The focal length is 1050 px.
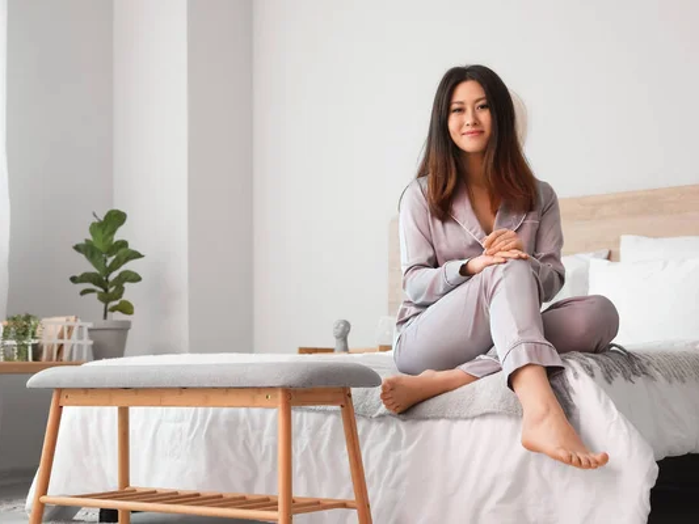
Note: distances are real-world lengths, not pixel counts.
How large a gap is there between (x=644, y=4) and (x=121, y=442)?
2482mm

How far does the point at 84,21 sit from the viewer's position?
500cm

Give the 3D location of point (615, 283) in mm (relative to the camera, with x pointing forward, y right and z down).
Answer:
(3261, 828, 67)

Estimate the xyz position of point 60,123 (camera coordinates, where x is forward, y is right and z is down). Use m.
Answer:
(4.85, -1.34, -0.64)

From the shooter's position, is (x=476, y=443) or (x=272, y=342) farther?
(x=272, y=342)

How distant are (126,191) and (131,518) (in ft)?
7.58

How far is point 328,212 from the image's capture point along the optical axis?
4.82m

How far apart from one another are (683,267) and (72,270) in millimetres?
2849

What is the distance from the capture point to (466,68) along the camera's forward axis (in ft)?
7.85

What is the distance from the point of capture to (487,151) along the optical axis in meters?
2.37

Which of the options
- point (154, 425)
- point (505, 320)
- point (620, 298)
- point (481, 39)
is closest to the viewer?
point (505, 320)

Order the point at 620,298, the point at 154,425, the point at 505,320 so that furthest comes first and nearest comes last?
the point at 620,298
the point at 154,425
the point at 505,320

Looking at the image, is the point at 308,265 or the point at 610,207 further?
the point at 308,265

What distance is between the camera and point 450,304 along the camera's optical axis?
2.17 m

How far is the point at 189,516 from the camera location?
307cm

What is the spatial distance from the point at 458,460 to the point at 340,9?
3.16 m

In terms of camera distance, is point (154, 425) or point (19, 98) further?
point (19, 98)

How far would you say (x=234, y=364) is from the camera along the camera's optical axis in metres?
2.00

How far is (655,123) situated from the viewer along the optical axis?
3758 millimetres

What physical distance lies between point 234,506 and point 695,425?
102 centimetres

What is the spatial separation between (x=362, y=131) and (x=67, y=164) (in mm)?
1389

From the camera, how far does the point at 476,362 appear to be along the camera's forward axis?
2169 mm

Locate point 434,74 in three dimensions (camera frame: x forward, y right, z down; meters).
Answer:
(4.44, 0.36, -0.80)
